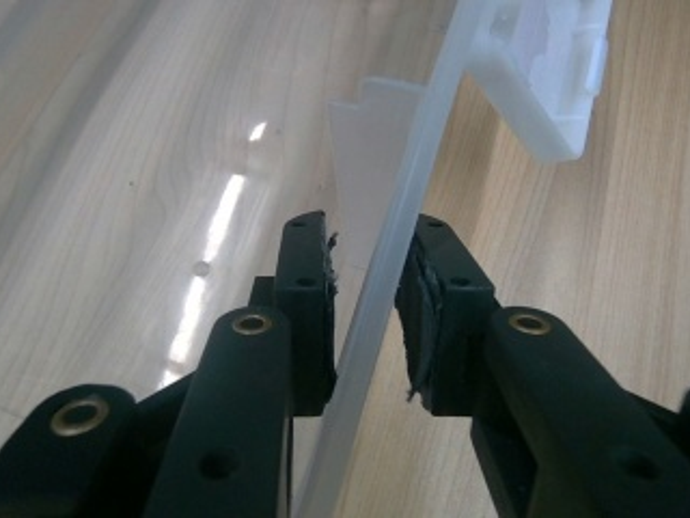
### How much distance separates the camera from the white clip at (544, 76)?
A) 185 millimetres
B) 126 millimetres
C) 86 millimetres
B) 126 millimetres

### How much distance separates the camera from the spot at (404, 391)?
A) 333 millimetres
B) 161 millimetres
B) 161 millimetres

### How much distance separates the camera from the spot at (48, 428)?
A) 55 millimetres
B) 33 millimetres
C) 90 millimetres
A) 55 millimetres

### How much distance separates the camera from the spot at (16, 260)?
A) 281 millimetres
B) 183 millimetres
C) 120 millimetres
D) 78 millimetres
B) 183 millimetres

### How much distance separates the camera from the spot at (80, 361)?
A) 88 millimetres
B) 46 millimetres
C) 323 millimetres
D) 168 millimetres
D) 168 millimetres

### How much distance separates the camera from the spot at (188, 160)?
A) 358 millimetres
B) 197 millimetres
B) 197 millimetres

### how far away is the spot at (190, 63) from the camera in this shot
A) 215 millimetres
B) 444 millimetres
A) 215 millimetres

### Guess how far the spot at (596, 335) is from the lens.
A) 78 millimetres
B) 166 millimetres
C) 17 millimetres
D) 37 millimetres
B) 166 millimetres

